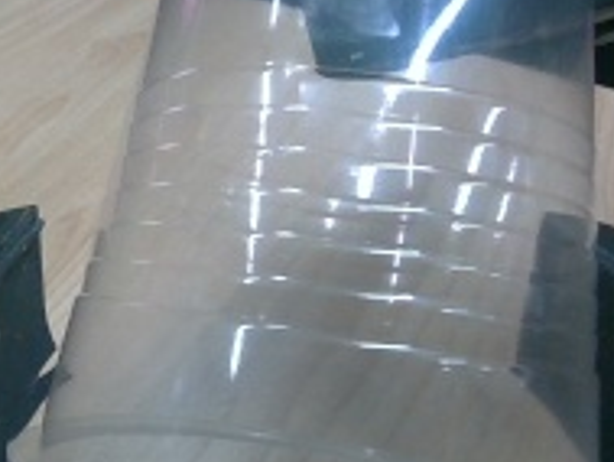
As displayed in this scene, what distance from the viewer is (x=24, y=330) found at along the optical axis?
0.084 m

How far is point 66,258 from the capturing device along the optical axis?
24.1 cm

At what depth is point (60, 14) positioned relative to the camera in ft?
1.224

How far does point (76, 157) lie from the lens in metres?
0.283

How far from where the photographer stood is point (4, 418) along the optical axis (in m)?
0.080

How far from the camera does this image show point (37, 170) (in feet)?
0.906

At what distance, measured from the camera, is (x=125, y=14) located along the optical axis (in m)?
0.375
